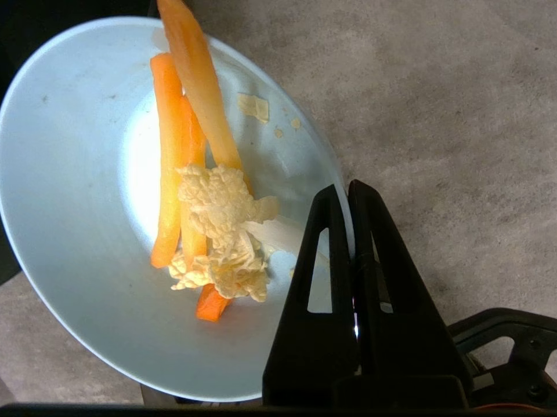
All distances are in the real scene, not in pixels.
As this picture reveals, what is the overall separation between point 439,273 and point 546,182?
0.262 meters

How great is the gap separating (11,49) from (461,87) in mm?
614

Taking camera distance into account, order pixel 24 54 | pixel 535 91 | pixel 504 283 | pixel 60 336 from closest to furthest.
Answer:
pixel 24 54 < pixel 535 91 < pixel 504 283 < pixel 60 336

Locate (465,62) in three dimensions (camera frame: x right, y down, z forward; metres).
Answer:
(0.319, -0.249, 0.605)

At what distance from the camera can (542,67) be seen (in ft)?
1.904

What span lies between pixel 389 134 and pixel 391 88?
7.9 cm

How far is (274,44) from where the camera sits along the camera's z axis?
663 millimetres

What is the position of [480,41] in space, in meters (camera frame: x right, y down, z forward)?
(0.337, -0.280, 0.590)

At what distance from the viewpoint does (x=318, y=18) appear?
63.3 centimetres

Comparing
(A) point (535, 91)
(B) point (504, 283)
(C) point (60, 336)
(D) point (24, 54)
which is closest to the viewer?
(D) point (24, 54)

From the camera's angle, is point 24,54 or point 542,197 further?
point 542,197

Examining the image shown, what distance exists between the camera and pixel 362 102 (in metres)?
0.658

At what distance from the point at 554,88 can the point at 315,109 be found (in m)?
0.411

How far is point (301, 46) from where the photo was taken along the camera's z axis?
0.653 metres

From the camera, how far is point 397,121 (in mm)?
655

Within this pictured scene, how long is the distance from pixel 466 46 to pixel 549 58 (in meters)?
0.139

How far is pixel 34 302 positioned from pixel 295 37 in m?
0.880

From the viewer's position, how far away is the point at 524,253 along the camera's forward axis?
684 millimetres

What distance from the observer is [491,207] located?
669 millimetres

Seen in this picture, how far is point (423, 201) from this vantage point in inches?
27.20

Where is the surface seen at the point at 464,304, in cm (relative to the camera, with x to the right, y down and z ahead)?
(38.9, 20.1, 74.3)

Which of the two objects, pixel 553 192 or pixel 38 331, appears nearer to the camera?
pixel 553 192
